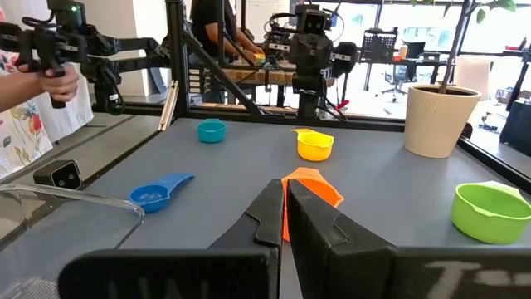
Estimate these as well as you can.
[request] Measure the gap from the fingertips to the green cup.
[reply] 34.2 cm from the fingertips.
